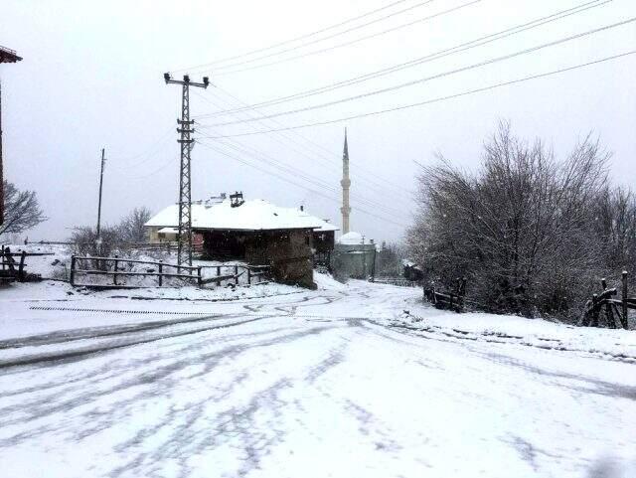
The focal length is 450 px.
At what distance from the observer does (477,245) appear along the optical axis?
17922 millimetres

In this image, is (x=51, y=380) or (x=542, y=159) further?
(x=542, y=159)

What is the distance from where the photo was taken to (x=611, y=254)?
28000mm

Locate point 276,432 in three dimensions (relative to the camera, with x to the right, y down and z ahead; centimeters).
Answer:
(-40, 188, 438)

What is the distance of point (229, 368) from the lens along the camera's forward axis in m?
6.88

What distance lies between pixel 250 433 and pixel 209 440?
0.40 meters

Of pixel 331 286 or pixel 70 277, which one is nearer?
pixel 70 277

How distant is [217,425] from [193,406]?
0.66 metres

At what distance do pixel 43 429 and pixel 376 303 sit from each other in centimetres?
1920

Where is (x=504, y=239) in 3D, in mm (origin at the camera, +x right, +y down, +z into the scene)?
(7017, 37, 16969)

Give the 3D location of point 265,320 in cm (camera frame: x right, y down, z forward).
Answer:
(-153, 238, 1317)

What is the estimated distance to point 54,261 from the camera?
23000 millimetres

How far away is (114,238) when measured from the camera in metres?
29.8

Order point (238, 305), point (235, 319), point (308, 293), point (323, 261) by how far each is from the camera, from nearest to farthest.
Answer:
1. point (235, 319)
2. point (238, 305)
3. point (308, 293)
4. point (323, 261)

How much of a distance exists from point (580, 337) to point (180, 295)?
47.3 ft

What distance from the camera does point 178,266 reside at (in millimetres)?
20234

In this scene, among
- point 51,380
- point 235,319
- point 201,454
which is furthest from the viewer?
point 235,319

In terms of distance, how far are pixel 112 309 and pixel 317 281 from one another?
103 ft

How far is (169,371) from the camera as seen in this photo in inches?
261

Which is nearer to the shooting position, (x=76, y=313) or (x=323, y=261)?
(x=76, y=313)

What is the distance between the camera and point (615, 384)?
664 centimetres

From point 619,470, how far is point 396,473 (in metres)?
1.90

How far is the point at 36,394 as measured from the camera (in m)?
5.45
